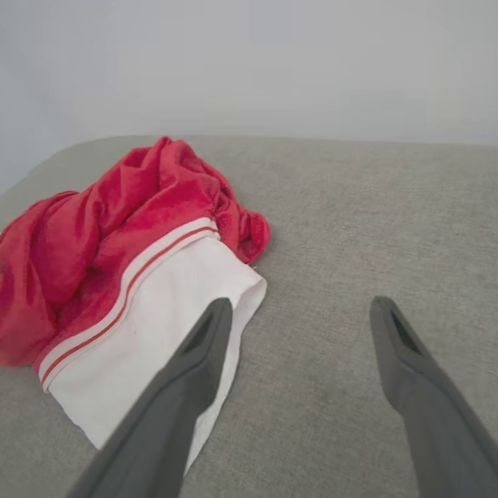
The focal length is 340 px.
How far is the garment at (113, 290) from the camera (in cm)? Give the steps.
True span ≈ 19.0 cm
Opposite edges: (45, 389), (203, 161)
Apparent span = √((203 - 45)² + (389 - 161)²) = 277 px
Distance = focal length × true span / apparent span = 340 × 19.0 / 277 = 23.3 cm
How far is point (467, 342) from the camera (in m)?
0.177
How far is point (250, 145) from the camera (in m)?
0.392
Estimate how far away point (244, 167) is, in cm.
35.6
